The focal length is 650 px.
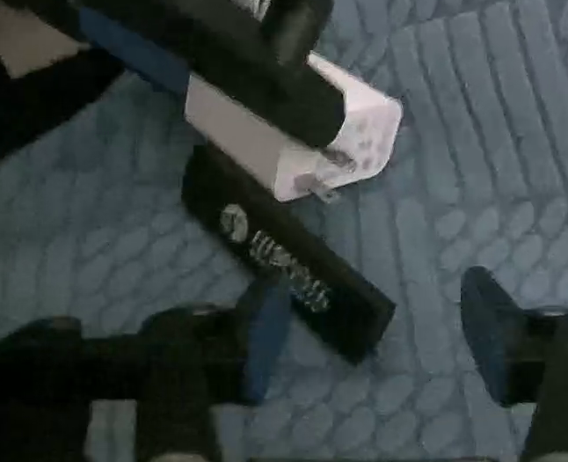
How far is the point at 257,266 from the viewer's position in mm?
190

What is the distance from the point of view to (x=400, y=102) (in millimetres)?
209

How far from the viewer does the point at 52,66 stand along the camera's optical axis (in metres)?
0.204

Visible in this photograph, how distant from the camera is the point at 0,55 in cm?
19.2

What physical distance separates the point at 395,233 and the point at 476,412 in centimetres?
6.0

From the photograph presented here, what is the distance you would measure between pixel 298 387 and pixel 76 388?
0.346ft

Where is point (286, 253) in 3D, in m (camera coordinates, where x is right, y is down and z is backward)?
(0.001, 0.006, -0.183)

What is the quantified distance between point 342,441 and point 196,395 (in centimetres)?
10.9

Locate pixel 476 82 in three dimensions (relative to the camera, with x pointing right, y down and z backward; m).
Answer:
(0.061, -0.047, -0.194)

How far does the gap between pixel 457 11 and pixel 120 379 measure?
0.532 ft

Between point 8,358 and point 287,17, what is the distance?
0.093m

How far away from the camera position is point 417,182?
202 mm

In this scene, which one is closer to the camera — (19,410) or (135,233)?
(19,410)

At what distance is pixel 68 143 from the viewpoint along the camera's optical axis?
21.3 cm

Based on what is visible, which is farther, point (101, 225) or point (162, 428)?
point (101, 225)

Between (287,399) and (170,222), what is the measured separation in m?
0.068

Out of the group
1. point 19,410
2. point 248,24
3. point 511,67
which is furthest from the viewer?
point 511,67

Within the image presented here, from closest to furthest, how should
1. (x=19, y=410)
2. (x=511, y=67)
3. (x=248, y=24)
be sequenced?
(x=19, y=410), (x=248, y=24), (x=511, y=67)

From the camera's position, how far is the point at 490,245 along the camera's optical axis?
0.623ft

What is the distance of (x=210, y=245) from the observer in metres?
0.200

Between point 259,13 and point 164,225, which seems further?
point 164,225

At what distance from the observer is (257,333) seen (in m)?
0.099

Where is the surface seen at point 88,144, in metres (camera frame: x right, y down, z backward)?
(-0.068, -0.028, -0.214)
